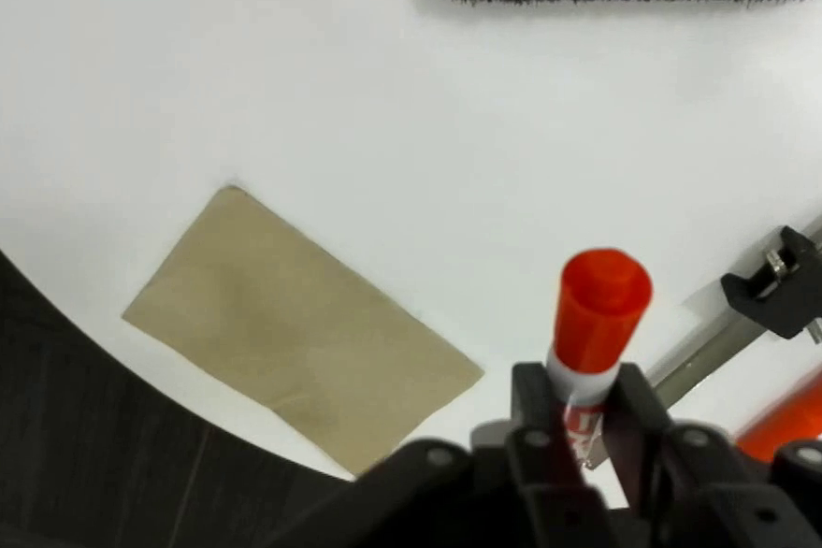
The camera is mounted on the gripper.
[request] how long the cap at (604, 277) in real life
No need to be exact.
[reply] 3 centimetres
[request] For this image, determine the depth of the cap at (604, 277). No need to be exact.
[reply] 13 centimetres
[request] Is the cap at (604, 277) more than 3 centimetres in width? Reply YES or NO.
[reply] NO
